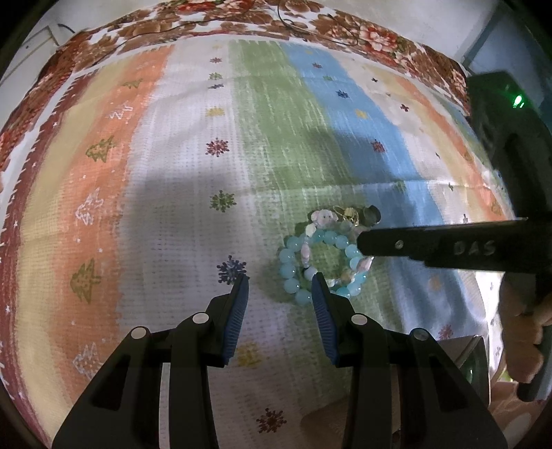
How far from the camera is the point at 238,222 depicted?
16.1 cm

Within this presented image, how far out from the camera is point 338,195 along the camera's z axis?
192 millimetres

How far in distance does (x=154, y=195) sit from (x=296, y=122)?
0.170 meters

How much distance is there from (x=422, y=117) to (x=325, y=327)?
449 millimetres

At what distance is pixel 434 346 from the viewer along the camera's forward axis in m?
0.055

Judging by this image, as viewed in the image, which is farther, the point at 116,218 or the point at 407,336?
the point at 116,218

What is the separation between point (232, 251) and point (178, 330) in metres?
0.086

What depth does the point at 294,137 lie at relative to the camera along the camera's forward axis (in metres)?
0.211

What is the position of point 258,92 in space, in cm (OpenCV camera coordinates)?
(-2.8, -17.7, 23.5)

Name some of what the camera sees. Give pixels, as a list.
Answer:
- green lamp [518, 101]

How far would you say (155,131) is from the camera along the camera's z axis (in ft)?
0.589

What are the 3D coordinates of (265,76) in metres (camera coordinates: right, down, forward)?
(-0.022, -0.227, 0.258)

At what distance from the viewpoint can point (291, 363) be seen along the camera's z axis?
127 millimetres

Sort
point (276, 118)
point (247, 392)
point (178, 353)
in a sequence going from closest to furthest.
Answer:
point (178, 353)
point (247, 392)
point (276, 118)

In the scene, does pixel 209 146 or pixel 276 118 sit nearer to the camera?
pixel 209 146

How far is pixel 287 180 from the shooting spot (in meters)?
0.186

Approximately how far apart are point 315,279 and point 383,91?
42.3 centimetres

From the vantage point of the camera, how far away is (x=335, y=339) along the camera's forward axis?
7.1 centimetres
